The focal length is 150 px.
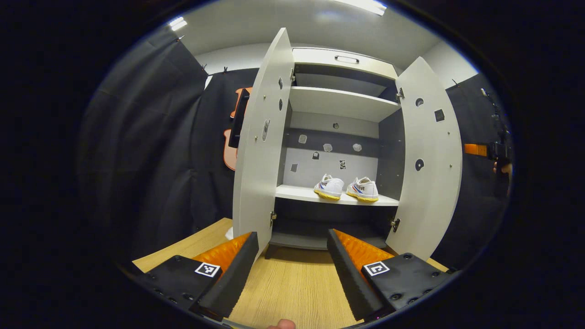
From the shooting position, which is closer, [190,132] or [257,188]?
[257,188]

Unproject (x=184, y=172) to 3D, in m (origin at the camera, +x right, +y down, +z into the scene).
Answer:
(-0.714, 0.044, 0.780)

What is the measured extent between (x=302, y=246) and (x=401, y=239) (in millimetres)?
356

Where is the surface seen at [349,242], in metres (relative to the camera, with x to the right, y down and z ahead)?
(0.053, 0.080, 0.110)

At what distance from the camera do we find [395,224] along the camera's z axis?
0.390m

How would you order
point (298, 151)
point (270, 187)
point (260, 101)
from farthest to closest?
1. point (298, 151)
2. point (270, 187)
3. point (260, 101)

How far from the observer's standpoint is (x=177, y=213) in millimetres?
682

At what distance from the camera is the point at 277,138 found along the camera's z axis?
0.408 meters

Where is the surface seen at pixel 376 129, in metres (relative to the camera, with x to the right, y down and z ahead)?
(0.473, -0.234, 0.703)

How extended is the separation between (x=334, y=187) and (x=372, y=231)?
15.44 inches

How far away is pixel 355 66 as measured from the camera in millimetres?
448

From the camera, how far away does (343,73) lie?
0.523 metres

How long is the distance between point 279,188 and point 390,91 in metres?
0.715

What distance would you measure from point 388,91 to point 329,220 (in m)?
0.812

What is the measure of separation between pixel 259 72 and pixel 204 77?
43.99 inches

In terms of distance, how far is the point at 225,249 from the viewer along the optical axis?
0.097 metres

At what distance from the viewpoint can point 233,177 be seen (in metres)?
0.955

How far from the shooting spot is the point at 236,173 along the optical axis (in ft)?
0.740

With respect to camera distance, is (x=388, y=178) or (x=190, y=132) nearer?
(x=388, y=178)

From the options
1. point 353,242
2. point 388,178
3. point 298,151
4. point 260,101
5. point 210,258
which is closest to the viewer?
point 210,258

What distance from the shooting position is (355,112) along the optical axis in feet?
2.090

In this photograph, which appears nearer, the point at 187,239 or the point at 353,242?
the point at 353,242

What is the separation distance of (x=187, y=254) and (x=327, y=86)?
3.819 ft
